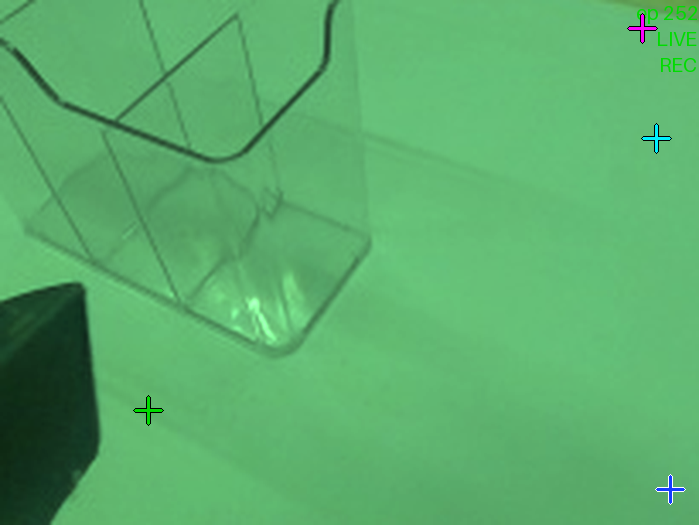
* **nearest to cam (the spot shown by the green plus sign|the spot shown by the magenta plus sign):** spot shown by the green plus sign
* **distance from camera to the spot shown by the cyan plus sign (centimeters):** 28
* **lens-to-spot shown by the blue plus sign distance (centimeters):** 20
